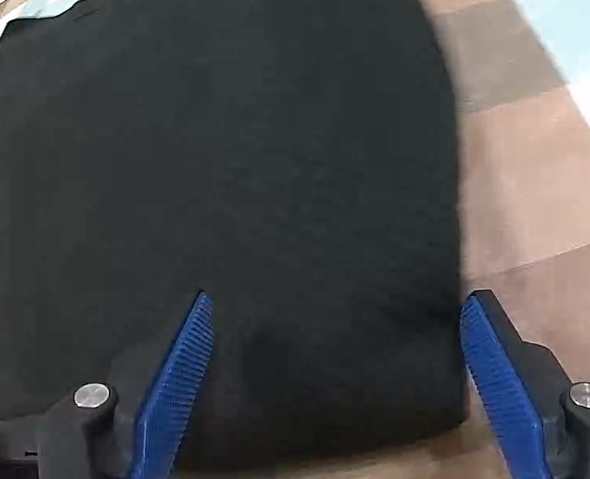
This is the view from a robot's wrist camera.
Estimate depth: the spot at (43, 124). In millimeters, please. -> about 292 millimeters
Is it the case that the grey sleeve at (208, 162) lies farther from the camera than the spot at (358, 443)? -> yes
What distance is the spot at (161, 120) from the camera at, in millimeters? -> about 244 millimeters
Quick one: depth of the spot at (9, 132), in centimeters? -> about 30.9 centimeters
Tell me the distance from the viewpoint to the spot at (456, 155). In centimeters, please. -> about 17.9 centimeters
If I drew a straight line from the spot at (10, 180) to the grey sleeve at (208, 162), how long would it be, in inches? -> about 6.3 inches
